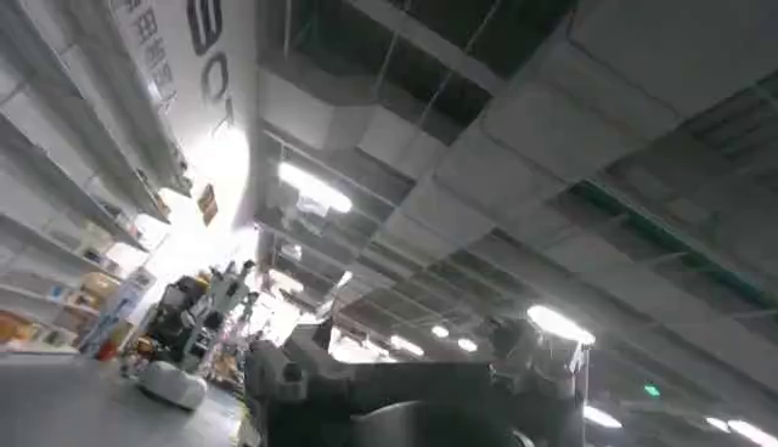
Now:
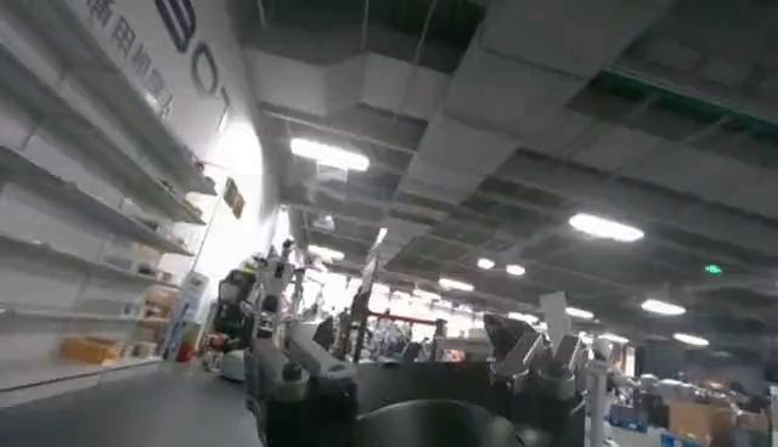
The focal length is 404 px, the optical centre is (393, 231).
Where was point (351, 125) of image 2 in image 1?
[343, 166]
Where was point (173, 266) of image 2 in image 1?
[123, 257]
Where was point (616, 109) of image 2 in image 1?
[591, 218]
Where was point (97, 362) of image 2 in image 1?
[3, 340]
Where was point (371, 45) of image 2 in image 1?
[381, 99]
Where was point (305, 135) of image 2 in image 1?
[296, 163]
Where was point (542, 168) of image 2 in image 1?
[513, 253]
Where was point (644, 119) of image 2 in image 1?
[614, 233]
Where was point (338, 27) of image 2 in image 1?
[355, 74]
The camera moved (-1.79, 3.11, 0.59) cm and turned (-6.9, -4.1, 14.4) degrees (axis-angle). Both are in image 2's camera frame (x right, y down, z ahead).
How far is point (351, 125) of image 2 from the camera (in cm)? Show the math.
Match in image 1: (343, 166)
Lens distortion: small
Without the rotation = (343, 166) rotated by (6.9, 4.1, -14.4) degrees = (350, 127)
Disparity in y = 127 - 125 = 2 px, too small to triangulate
Depth ~ 573.3 cm
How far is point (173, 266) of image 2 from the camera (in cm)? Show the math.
Match in image 1: (123, 257)
Lens distortion: small
Without the rotation = (123, 257) rotated by (6.9, 4.1, -14.4) degrees = (173, 268)
Disparity in y = 268 - 266 = 2 px, too small to triangulate
Depth ~ 434.1 cm
